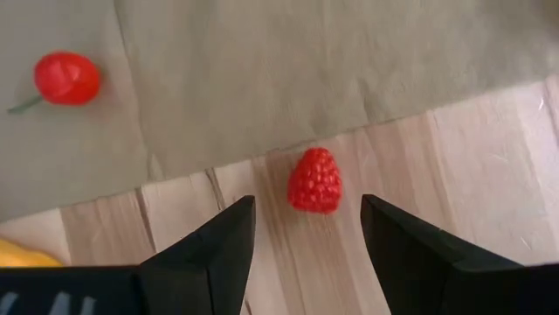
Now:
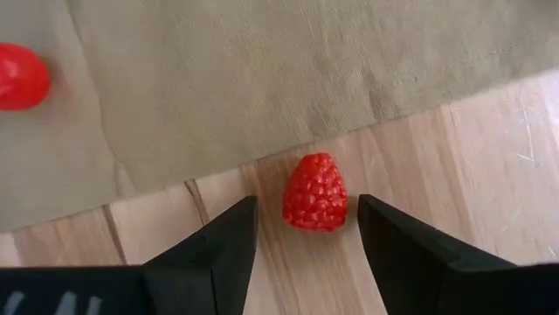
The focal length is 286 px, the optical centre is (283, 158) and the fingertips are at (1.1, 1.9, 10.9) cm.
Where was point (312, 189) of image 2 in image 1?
[312, 176]
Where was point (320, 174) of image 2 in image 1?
[319, 165]
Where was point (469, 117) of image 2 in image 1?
[450, 122]
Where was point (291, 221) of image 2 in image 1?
[293, 203]
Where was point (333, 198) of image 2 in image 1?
[329, 184]
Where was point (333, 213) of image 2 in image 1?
[328, 196]
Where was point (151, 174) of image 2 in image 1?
[177, 163]
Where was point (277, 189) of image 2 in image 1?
[283, 177]
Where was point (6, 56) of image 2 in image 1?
[71, 62]
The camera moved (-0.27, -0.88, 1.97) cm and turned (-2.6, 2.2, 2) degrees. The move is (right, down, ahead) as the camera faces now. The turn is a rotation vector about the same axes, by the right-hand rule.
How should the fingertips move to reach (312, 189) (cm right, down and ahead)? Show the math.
In image 1: (312, 176)
Lens distortion: small
Corrected for the turn = (312, 176) rotated by (2.6, -2.2, -2) degrees = (301, 162)
Parallax in y = 162 - 189 = -27 px
Pixels from centre = 162 - 158 = 4 px
Depth = (focal length * move down - pixels from centre * move ahead) / parallax = (286 * (-0.88) - 4 * 1.97) / (-27) = (-251.68 - 7.88) / (-27) = -259.56 / (-27) = 9.6 cm
Right of the camera = (x - centre x) * depth / focal length = (312 - 283) * 9.6 / 286 = 1.0 cm
Down from the camera = (y - centre y) * depth / focal length = (189 - 158) * 9.6 / 286 = 1.0 cm
Offset = (right, down, depth) - fingertips = (1.0, 1.0, 9.6) - (1.1, 1.9, 10.9) = (-0.1, -0.9, -1.3) cm
Between the fingers? maybe
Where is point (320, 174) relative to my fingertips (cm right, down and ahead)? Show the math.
In image 1: (319, 165)
Lens distortion: small
Corrected for the turn = (319, 165) rotated by (2.6, -2.2, -2) degrees = (308, 151)
Parallax in y = 151 - 174 = -23 px
Pixels from centre = 151 - 158 = -7 px
Depth = (focal length * move down - pixels from centre * move ahead) / parallax = (286 * (-0.88) - (-7) * 1.97) / (-23) = (-251.68 - (-13.79)) / (-23) = -237.89 / (-23) = 10.3 cm
Right of the camera = (x - centre x) * depth / focal length = (320 - 283) * 10.3 / 286 = 1.3 cm
Down from the camera = (y - centre y) * depth / focal length = (174 - 158) * 10.3 / 286 = 0.6 cm
Offset = (right, down, depth) - fingertips = (1.3, 0.6, 10.3) - (1.1, 1.9, 10.9) = (0.2, -1.3, -0.6) cm
Between the fingers? maybe
